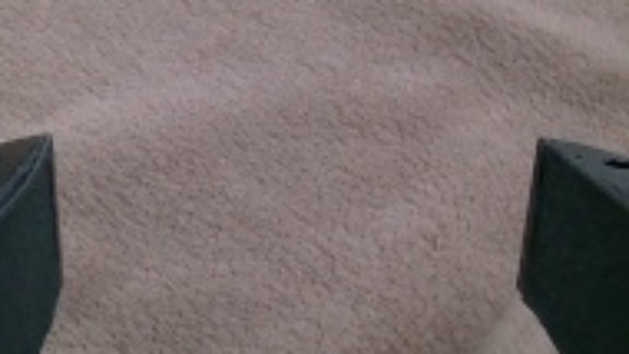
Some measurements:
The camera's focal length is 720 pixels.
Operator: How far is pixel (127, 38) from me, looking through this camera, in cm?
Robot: Close to 20.7 cm.
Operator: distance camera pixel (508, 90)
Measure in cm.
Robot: About 21.7 cm from the camera.
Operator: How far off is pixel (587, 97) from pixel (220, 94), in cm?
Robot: It's about 10.7 cm.
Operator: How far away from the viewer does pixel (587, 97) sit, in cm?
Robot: Approximately 22.0 cm.
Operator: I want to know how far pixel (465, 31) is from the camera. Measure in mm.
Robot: Roughly 228 mm from the viewpoint.
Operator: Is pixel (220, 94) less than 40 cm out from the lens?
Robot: yes
